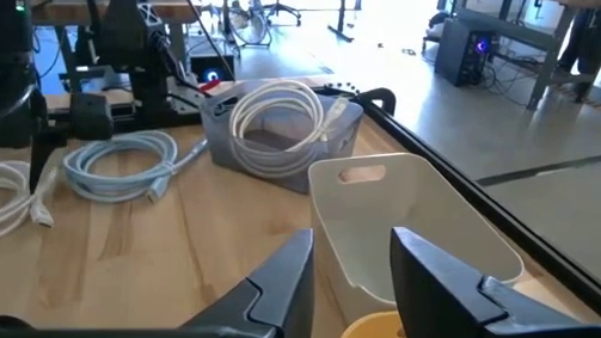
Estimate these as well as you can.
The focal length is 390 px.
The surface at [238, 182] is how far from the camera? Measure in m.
0.518 m
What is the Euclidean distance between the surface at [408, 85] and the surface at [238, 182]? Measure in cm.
318.7 cm
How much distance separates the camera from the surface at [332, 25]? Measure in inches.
197.3 in
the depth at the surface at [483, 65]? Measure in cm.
346.2 cm
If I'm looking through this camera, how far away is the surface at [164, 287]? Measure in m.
0.367 m
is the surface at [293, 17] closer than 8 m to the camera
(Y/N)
Y
